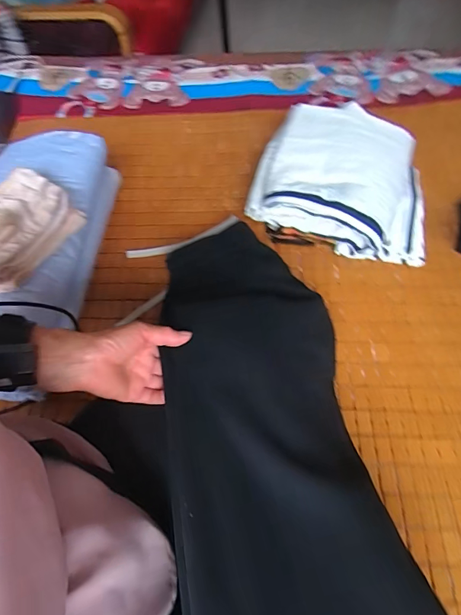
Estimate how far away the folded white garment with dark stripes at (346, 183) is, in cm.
67.3
